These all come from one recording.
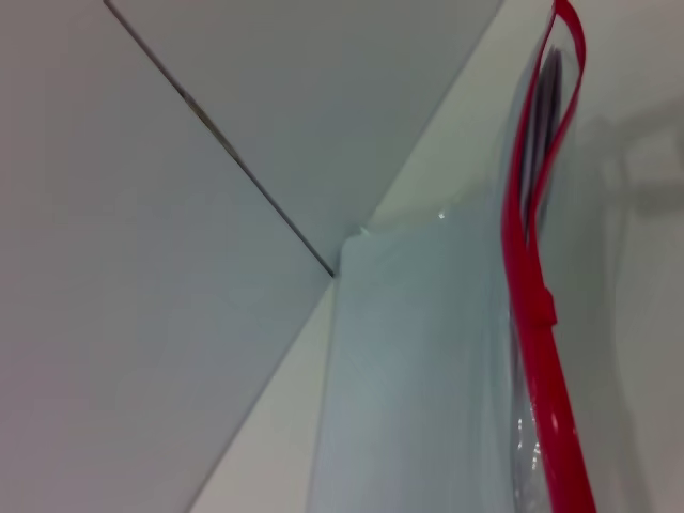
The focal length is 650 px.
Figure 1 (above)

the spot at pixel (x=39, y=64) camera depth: 281 millimeters
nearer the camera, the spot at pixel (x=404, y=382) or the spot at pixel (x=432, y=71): The spot at pixel (x=404, y=382)
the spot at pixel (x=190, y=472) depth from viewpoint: 379 millimeters
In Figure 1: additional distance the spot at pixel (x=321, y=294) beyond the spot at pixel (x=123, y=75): 127 millimeters
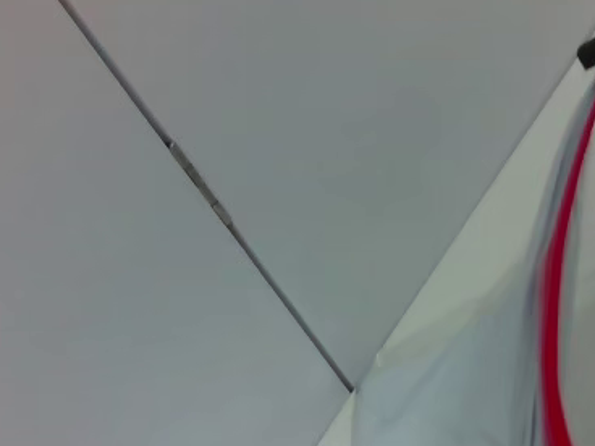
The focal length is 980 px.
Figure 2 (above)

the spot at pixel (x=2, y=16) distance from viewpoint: 331 millimeters
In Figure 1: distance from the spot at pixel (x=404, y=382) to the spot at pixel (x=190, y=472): 136 millimeters
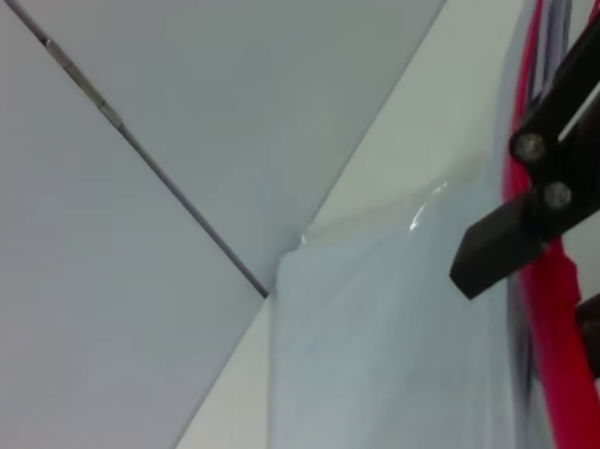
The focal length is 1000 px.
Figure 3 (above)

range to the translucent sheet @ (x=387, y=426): 373 millimeters
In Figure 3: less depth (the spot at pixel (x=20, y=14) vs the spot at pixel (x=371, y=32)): The spot at pixel (x=20, y=14)
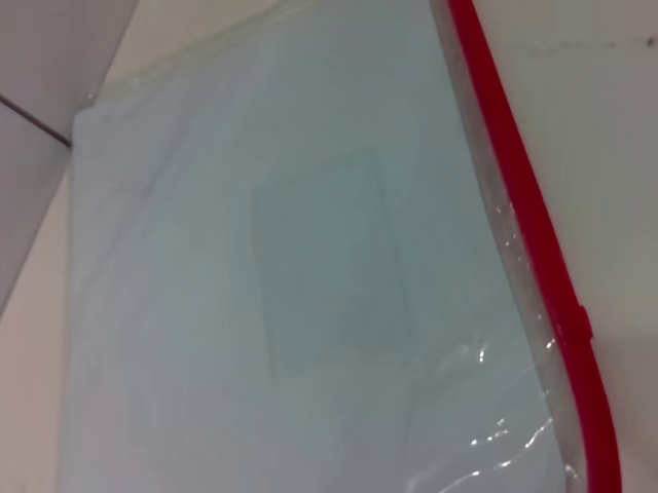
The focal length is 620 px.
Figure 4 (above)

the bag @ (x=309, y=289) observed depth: 255 millimeters
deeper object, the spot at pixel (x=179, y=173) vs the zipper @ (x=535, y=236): The spot at pixel (x=179, y=173)
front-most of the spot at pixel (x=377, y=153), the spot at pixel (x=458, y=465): The spot at pixel (x=458, y=465)
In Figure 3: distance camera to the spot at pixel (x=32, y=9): 340 millimeters
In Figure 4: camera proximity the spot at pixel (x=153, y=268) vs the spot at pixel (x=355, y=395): The spot at pixel (x=355, y=395)
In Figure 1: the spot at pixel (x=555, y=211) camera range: 378 millimeters
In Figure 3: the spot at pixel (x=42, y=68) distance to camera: 346 millimeters
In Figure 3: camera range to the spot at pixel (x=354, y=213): 460 millimeters
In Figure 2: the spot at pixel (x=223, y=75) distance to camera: 397 millimeters
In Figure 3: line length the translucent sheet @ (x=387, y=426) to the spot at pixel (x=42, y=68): 179 millimeters
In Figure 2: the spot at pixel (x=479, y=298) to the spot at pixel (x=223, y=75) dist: 170 millimeters
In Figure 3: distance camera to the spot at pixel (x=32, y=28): 340 millimeters
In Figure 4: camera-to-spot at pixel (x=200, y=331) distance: 271 millimeters
